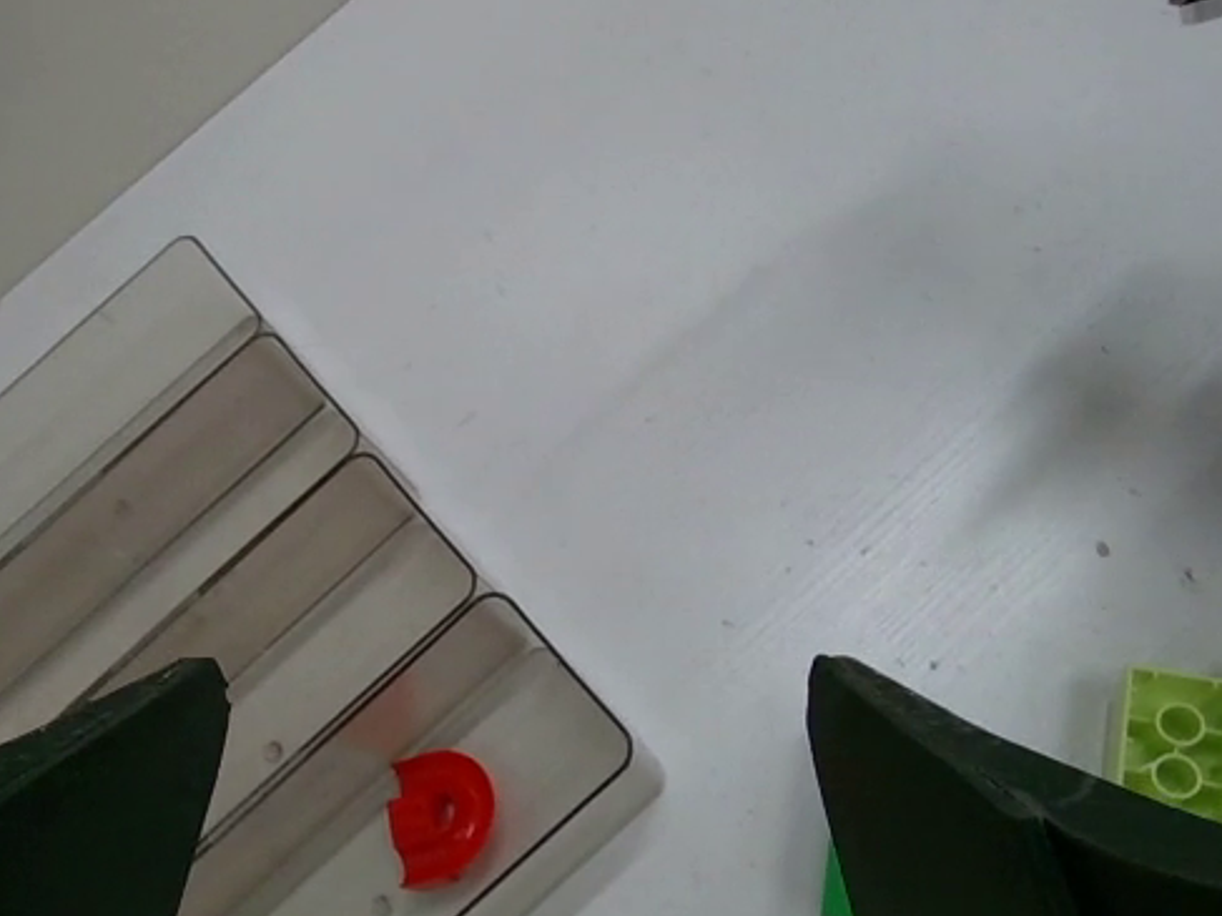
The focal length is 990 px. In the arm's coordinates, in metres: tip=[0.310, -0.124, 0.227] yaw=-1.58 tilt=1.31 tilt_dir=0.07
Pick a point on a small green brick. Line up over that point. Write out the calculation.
Small green brick: at (1178, 721)
Going straight down, the gripper lands at: (712, 856)
Error right in the image ≈ 0.147 m
Error up in the image ≈ 0.031 m
Image right, in the arm's axes = (cos(yaw), sin(yaw)) = (cos(-1.58), sin(-1.58)) = (-0.009, -1.000)
Image up, in the arm's axes = (-sin(yaw), cos(yaw)) = (1.000, -0.009)
Move = error right × image right + error up × image up = 0.147 × (-0.009, -1.000) + 0.031 × (1.000, -0.009) = (0.030, -0.147) m
New position = tip + move = (0.310, -0.124) + (0.030, -0.147) = (0.340, -0.271) m
Distance to move = √(0.030² + (-0.147)²) = 0.150 m
Lined up before the move (within 0.02 m)? 0.150 ≥ 0.02, so no
